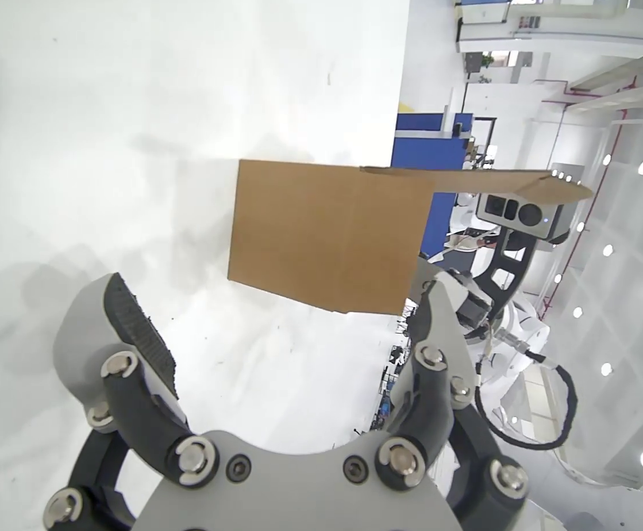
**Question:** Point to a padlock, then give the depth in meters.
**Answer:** I can't see the padlock here.

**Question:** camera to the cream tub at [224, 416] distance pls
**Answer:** I can't answer that: there isn't a cream tub in the photo.

**Question:** Say which is nearer to the lens: the carton at [323, 244] or the surface at [486, 89].
**Answer:** the carton at [323, 244]

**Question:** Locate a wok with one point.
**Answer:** I can't tell, because I don't see any wok.

